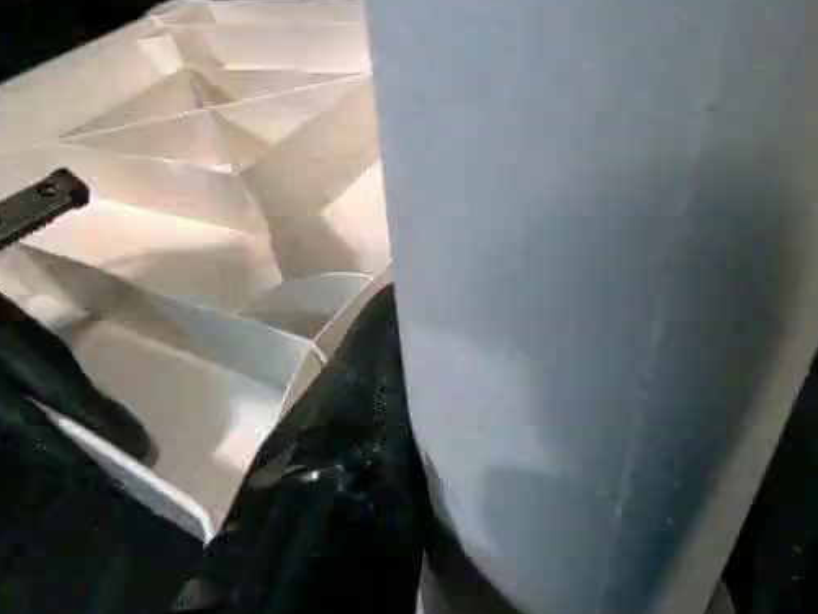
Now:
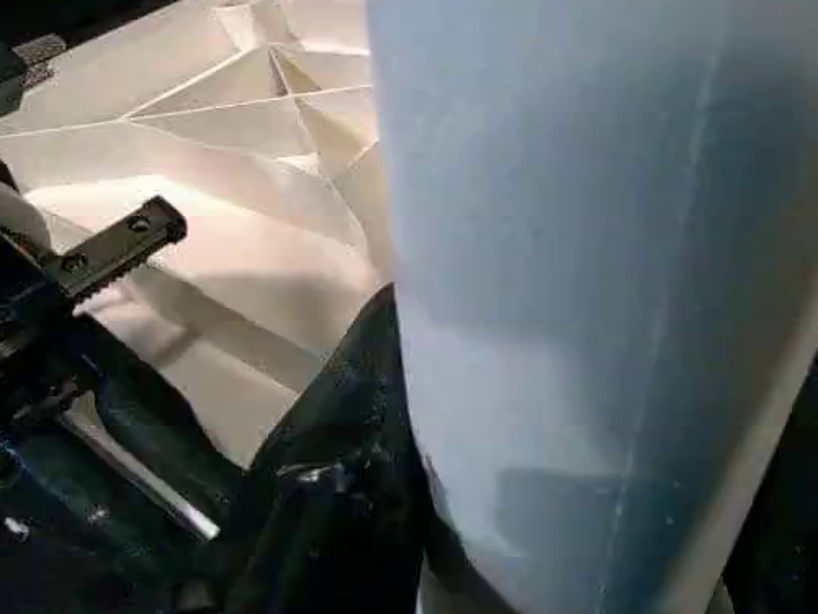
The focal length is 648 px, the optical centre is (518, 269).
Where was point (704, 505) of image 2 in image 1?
on the gripper
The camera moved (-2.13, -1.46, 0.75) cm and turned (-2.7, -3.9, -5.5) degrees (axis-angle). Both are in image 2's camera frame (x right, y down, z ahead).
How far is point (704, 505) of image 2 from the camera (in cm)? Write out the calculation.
Match in image 1: it moves with the camera, so can't triangulate
Depth: about 6.5 cm
